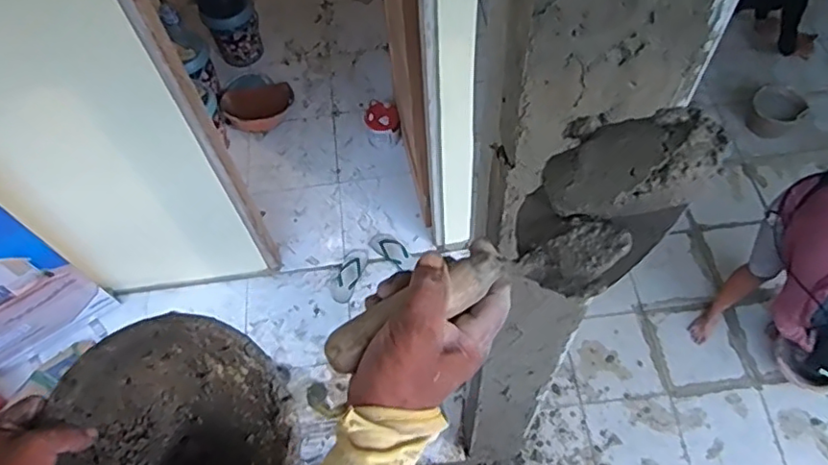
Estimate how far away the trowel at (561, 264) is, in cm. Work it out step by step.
Edge pixels: (330, 364), (719, 123)
Physical size ≈ 31.5 cm
Size in pixels = √((719 - 330)² + (364 - 123)²) = 458 px
Focal length ≈ 590 px
Distance = focal length × physical size / size in pixels = 590 × 31.5 / 458 = 40.6 cm
